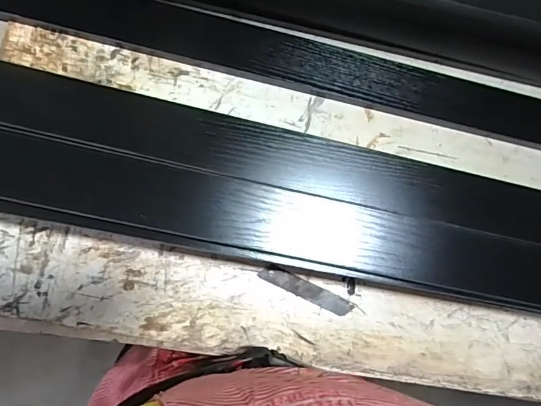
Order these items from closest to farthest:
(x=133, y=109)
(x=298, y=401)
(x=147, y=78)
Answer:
(x=298, y=401) < (x=147, y=78) < (x=133, y=109)

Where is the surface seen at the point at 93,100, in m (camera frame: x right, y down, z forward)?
(-0.259, -0.150, 0.615)

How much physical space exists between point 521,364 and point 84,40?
0.56 m

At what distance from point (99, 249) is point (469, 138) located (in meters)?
0.41

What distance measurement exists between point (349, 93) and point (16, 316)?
390 millimetres

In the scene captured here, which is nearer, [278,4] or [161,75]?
[161,75]

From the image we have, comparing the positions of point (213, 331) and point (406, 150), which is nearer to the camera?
point (213, 331)

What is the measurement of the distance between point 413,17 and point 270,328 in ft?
1.14

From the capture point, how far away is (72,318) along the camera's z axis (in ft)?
1.27

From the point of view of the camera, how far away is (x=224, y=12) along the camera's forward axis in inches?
18.46

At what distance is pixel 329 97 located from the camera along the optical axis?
45.1 cm

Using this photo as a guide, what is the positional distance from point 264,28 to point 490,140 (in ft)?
0.92

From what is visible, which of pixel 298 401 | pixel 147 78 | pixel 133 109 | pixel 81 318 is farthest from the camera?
pixel 133 109

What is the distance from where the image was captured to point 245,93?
44.1cm

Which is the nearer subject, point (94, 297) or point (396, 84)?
point (94, 297)

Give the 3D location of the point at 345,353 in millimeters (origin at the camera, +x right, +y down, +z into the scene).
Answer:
(74, 149, 415)

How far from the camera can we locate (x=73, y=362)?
1.21m

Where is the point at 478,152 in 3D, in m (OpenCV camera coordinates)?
(0.234, -0.057, 0.471)

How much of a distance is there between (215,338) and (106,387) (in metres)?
0.18

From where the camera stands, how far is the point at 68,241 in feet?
1.30

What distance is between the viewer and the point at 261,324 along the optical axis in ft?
1.34

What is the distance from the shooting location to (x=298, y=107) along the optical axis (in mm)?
448

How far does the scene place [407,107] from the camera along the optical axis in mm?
452
